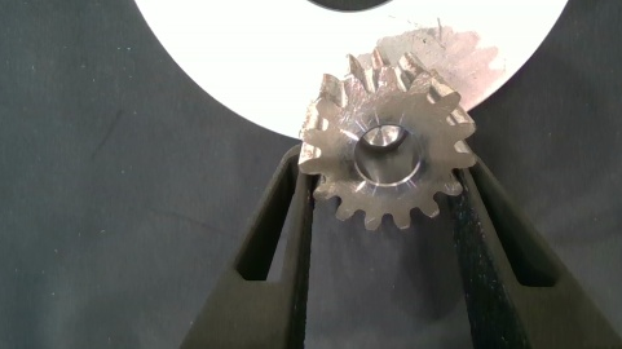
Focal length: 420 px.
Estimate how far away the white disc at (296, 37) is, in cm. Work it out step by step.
Actual span ≈ 12.1 cm
Opposite edges: (157, 37), (543, 37)
Span in the image = 543 - 157 = 386 px
Distance = focal length × actual span / span in the image = 420 × 12.1 / 386 = 13.2 cm
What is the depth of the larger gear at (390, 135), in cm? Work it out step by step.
Actual span ≈ 3.9 cm
Opposite edges: (334, 195), (443, 80)
Span in the image = √((443 - 334)² + (195 - 80)²) = 158 px
Distance = focal length × actual span / span in the image = 420 × 3.9 / 158 = 10.4 cm
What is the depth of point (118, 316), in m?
0.189
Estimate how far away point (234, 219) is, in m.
0.168
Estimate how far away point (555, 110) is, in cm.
14.9
